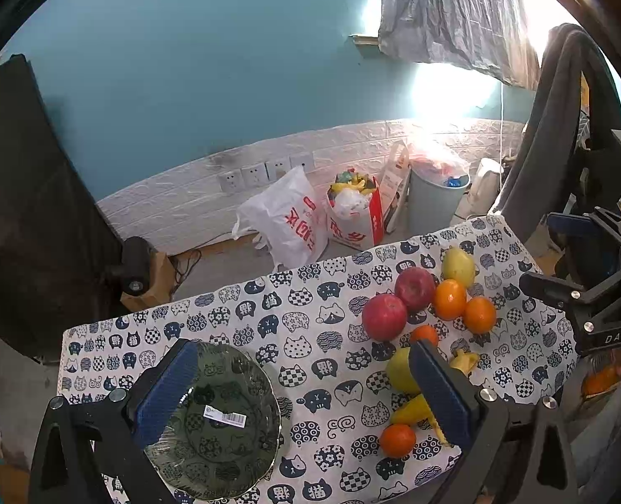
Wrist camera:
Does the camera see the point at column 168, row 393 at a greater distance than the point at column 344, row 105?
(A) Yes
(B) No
B
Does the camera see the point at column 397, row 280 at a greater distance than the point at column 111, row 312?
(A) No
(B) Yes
A
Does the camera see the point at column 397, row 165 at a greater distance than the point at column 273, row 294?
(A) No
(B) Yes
B
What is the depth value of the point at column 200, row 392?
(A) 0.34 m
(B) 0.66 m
A
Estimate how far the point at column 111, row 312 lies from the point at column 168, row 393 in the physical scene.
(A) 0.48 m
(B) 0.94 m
B
